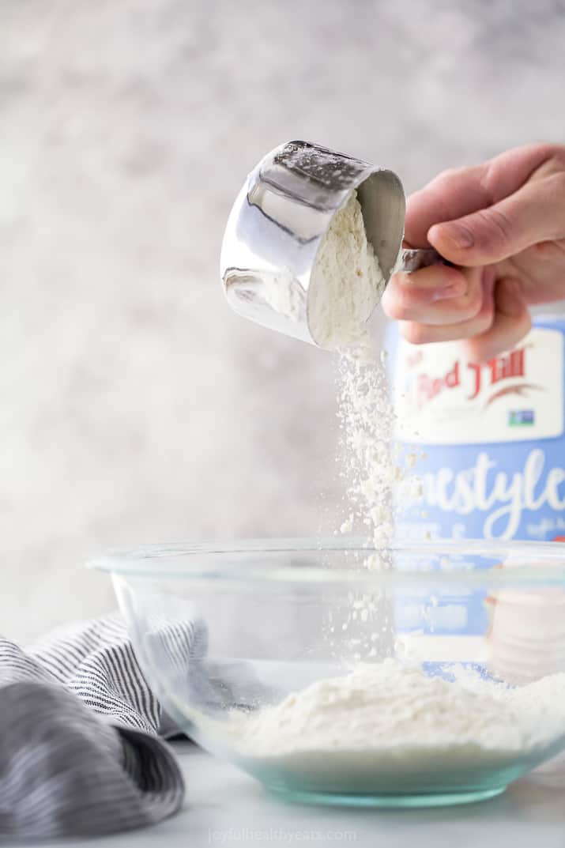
Give me the width of the metal measuring cup at (300,229), please.
A: 0.4 inches
B: 1.5 inches
C: 2.9 inches
D: 0.8 inches
C: 2.9 inches
